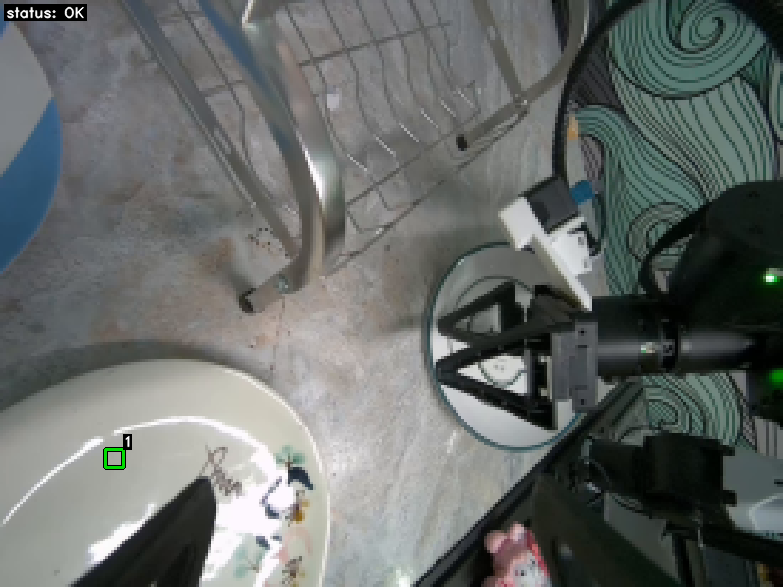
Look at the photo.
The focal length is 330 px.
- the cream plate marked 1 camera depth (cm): 16.7
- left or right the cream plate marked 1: left
